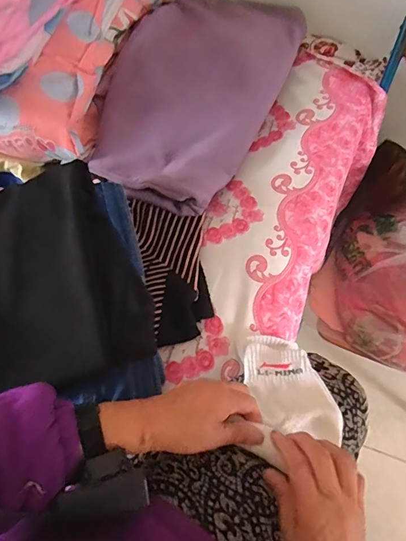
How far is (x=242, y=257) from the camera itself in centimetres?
58.6

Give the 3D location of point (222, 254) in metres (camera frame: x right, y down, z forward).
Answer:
(0.029, -0.023, 0.594)

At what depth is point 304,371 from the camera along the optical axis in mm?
493

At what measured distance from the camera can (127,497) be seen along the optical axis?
33.4 centimetres

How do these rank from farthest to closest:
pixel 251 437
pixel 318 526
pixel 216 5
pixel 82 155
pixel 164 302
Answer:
1. pixel 216 5
2. pixel 82 155
3. pixel 164 302
4. pixel 251 437
5. pixel 318 526

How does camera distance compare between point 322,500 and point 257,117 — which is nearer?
point 322,500

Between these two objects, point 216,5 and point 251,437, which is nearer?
point 251,437

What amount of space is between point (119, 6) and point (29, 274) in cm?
51.4

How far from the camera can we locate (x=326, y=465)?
37.1 centimetres

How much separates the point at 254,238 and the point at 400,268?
307 mm

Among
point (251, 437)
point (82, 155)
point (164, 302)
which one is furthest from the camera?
point (82, 155)

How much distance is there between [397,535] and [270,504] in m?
0.838

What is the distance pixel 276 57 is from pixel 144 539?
2.313ft

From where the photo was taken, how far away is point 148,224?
61.2cm

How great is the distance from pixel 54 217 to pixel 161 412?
25.9 cm

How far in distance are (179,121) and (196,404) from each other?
433 mm

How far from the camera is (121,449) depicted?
351 millimetres

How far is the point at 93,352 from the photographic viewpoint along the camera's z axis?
457 millimetres

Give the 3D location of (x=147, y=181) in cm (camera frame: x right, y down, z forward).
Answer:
(-8.0, -13.0, 59.4)

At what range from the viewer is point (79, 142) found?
2.074 ft

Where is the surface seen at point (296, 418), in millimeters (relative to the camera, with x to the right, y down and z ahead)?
(100, 159, 447)

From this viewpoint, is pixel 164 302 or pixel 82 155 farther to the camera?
pixel 82 155

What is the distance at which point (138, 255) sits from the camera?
52.2 cm
